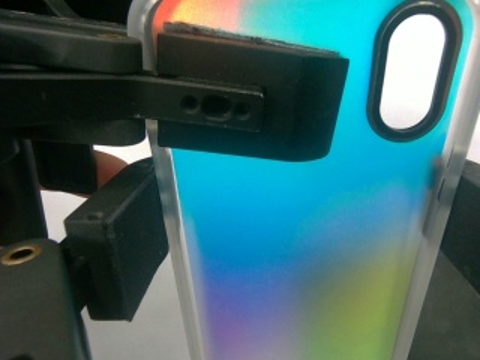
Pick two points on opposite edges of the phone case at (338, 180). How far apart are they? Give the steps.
Real size ≈ 7.8 cm
Endpoints: (159, 180), (458, 180)
Apparent size = 458 − 159 = 299 px
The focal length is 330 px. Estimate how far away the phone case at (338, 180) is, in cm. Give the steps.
Depth = focal length × real size / apparent size = 330 × 7.8 / 299 = 8.6 cm
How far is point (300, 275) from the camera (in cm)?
9.9
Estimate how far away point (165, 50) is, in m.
0.064
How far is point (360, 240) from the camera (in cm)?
9.4
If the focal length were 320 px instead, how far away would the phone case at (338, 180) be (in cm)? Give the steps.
Depth = focal length × real size / apparent size = 320 × 7.8 / 299 = 8.3 cm
